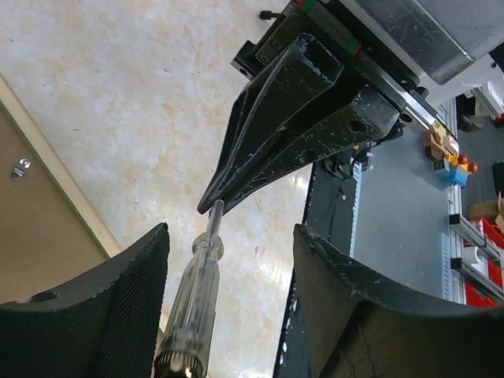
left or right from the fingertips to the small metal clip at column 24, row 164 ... left
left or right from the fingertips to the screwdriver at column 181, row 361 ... left
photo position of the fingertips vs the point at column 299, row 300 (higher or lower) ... higher
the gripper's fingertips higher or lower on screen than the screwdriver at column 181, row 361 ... higher
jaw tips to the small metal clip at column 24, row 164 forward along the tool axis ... 14.7 centimetres
